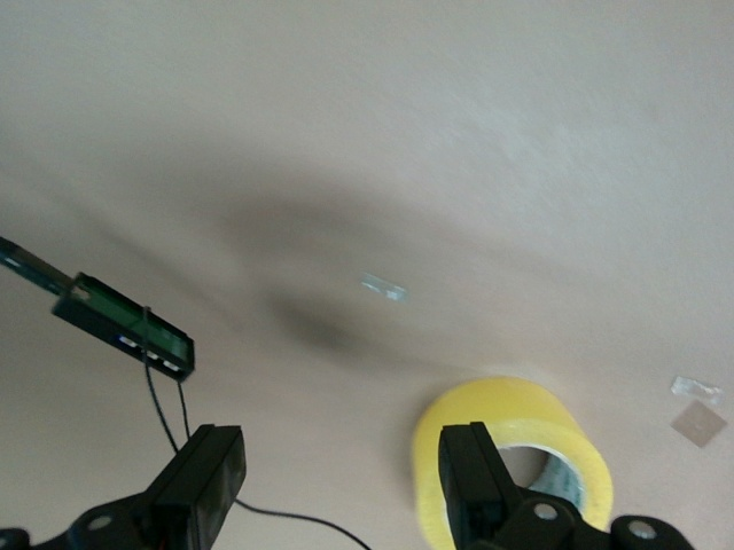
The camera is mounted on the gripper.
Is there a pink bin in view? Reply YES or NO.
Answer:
NO
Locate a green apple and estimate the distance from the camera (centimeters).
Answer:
no green apple in view
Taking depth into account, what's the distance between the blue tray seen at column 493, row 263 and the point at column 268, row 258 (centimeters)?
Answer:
no blue tray visible
